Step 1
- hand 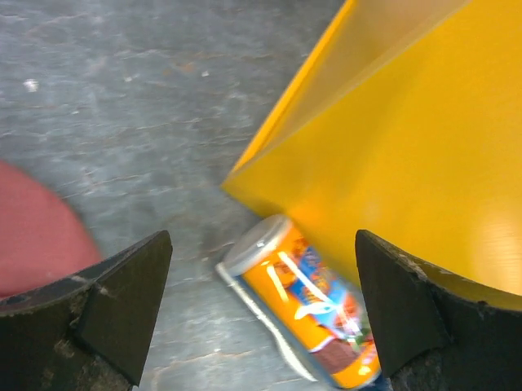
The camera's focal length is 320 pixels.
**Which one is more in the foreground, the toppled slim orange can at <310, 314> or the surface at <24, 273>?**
the surface at <24, 273>

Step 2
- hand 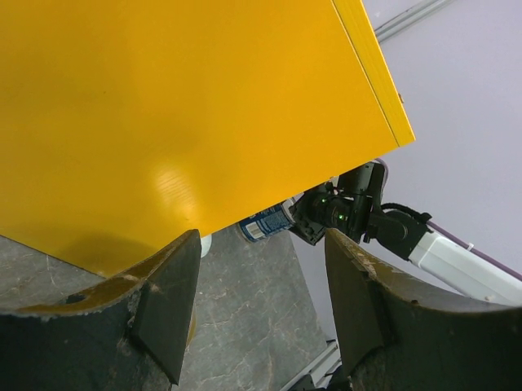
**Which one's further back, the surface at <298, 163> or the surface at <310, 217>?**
the surface at <310, 217>

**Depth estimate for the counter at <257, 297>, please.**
61 centimetres

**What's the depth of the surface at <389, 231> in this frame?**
45 centimetres

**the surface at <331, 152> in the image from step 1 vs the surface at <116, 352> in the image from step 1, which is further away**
the surface at <331, 152> in the image from step 1

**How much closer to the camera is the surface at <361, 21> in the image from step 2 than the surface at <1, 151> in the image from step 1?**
6 centimetres

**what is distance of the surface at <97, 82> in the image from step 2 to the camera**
18 centimetres

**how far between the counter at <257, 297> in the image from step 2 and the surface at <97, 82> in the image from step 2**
51 centimetres

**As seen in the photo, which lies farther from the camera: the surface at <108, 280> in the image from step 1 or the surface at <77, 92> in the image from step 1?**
the surface at <77, 92> in the image from step 1

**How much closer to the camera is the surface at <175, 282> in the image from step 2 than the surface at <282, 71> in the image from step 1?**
25 centimetres

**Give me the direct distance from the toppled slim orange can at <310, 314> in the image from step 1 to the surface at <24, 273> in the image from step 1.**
19 centimetres

